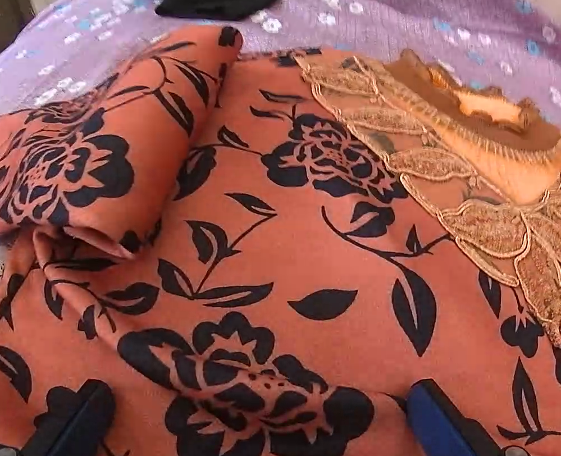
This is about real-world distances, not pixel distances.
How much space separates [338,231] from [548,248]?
0.12 m

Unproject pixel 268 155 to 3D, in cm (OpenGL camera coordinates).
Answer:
(-0.6, 3.6, -16.8)

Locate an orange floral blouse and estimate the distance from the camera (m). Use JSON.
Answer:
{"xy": [294, 291], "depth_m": 0.121}

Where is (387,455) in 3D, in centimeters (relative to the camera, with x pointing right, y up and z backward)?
(3.4, -6.7, -8.5)

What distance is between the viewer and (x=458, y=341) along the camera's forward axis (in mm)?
110

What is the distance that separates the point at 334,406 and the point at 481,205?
130mm

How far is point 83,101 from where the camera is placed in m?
0.20

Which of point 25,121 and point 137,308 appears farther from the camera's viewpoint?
point 25,121

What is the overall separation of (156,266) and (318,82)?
16.7cm

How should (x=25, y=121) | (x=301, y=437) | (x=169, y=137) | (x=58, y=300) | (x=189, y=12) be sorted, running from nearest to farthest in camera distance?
(x=301, y=437), (x=58, y=300), (x=169, y=137), (x=25, y=121), (x=189, y=12)

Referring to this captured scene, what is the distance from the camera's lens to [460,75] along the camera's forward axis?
0.29 meters

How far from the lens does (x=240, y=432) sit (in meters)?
0.09

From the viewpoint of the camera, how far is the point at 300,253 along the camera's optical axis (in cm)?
13.1

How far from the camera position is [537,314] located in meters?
0.12

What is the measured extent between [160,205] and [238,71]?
145mm

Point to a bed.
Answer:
(474, 10)

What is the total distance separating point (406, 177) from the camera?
165 millimetres

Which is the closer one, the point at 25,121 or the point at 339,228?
the point at 339,228

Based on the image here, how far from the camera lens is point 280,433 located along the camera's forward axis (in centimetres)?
9.0
